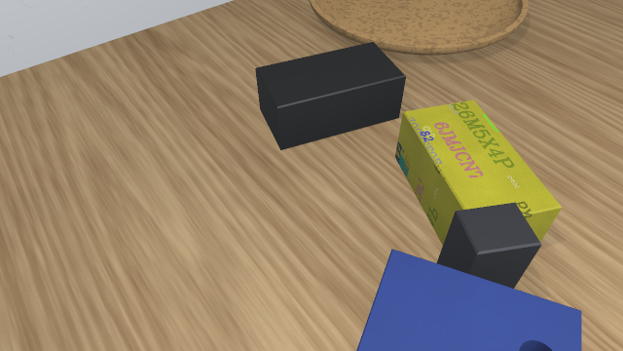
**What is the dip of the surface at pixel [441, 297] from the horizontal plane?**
roughly 0°

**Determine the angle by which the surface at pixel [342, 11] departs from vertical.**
roughly 90°

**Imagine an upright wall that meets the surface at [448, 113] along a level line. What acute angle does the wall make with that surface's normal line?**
roughly 0°

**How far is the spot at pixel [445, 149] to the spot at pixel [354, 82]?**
roughly 8 cm

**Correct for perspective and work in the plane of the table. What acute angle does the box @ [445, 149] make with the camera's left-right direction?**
roughly 76°

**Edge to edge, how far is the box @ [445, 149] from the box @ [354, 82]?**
roughly 3 cm

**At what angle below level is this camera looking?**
roughly 47°

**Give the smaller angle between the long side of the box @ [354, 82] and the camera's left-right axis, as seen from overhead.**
roughly 21°

